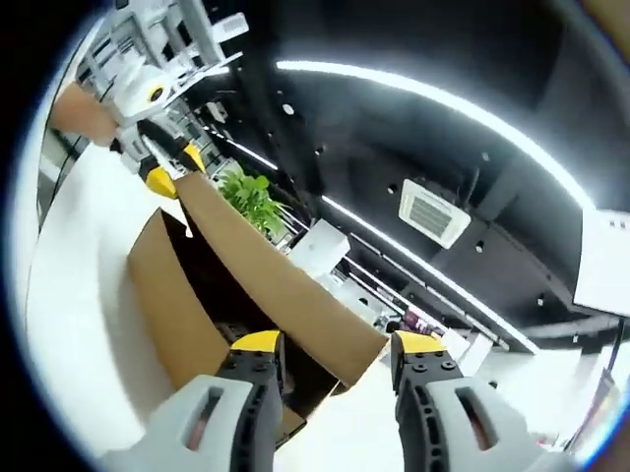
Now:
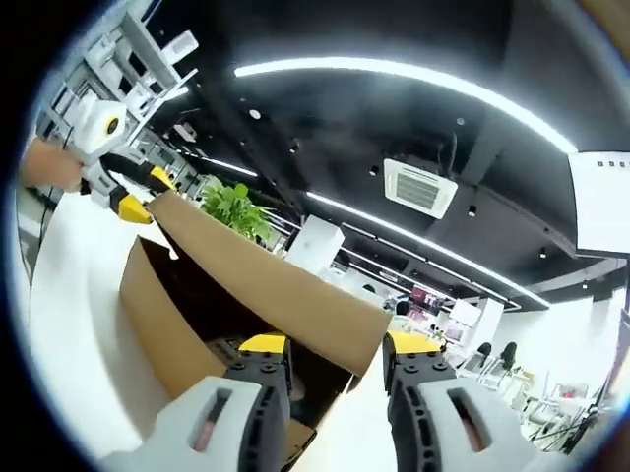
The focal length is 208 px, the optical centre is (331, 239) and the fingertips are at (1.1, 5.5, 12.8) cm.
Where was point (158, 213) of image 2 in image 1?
[183, 191]
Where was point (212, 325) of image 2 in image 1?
[217, 309]
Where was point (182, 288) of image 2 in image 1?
[195, 268]
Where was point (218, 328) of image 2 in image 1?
[222, 313]
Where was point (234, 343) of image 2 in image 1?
[236, 330]
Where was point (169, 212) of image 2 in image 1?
[193, 192]
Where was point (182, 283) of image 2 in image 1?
[195, 263]
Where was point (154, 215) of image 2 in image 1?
[178, 192]
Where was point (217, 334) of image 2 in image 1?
[220, 318]
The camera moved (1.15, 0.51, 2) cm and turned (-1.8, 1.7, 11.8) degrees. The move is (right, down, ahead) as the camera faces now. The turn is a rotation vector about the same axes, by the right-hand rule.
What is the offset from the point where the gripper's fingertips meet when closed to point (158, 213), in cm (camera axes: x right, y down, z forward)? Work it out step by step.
Same point in image 1: (183, 191)
Lens distortion: too large to triangulate
Depth by eye ≈ 18.3 cm
Right of the camera ≈ -20.7 cm
Down from the camera ≈ -3.0 cm
From the fingertips = (right, down, depth) − fingertips = (-20.7, -3.0, 18.3) − (1.1, 5.5, 12.8) = (-21.8, -8.5, 5.5) cm
Between the fingers? no
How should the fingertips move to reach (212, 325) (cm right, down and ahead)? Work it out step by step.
Same point in image 1: (217, 309)
Lens distortion: too large to triangulate
Depth by eye ≈ 19.8 cm
Right of the camera ≈ -14.0 cm
Down from the camera ≈ 10.2 cm
From the fingertips = (right, down, depth) − fingertips = (-14.0, 10.2, 19.8) − (1.1, 5.5, 12.8) = (-15.1, 4.7, 7.0) cm
Between the fingers? no
